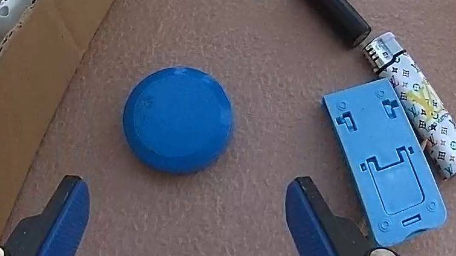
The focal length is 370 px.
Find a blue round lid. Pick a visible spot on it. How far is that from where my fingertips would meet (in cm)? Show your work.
Where the fingertips would meet: at (189, 188), depth ≈ 12.9 cm
Blue round lid: at (179, 112), depth ≈ 16.8 cm
Forward = object depth - fingertip depth = 16.8 - 12.9 = 3.9 cm
Right of the fingertips ≈ -0.4 cm
Down from the fingertips ≈ -2.5 cm
Total distance = sqrt(forward^2 + right^2 + down^2) = sqrt(3.9^2 + (-0.4)^2 + (-2.5)^2) = 4.6 cm
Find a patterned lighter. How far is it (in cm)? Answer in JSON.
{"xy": [430, 119], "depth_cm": 15.5}
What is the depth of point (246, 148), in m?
0.170
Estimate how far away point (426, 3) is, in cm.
19.6
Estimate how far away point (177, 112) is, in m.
0.168
